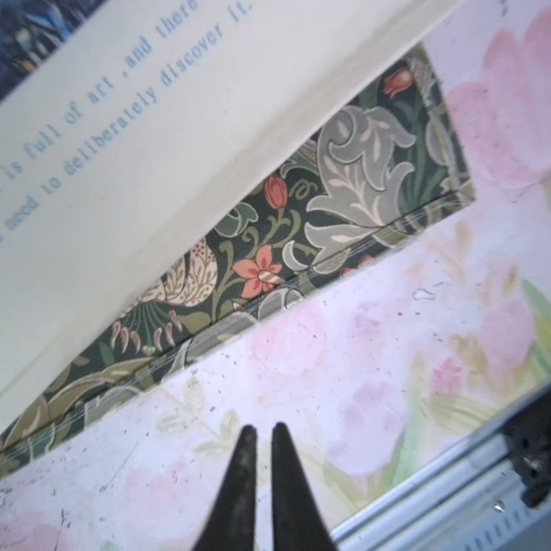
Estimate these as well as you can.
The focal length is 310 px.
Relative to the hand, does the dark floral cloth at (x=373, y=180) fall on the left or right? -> right
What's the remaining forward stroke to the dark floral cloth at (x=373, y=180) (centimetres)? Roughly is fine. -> 11cm
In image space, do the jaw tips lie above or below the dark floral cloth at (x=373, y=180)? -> below
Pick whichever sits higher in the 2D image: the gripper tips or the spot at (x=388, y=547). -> the gripper tips
